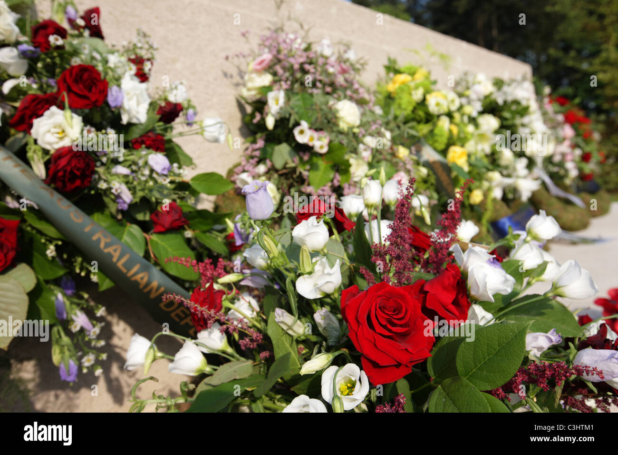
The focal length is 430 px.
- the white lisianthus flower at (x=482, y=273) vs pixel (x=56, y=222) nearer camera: the white lisianthus flower at (x=482, y=273)
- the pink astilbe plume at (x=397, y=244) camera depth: 43.7cm
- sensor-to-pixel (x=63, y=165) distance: 63.4cm
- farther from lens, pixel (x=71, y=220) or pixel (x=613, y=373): pixel (x=71, y=220)
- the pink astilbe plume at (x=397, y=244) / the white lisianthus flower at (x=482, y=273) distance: 8.5cm
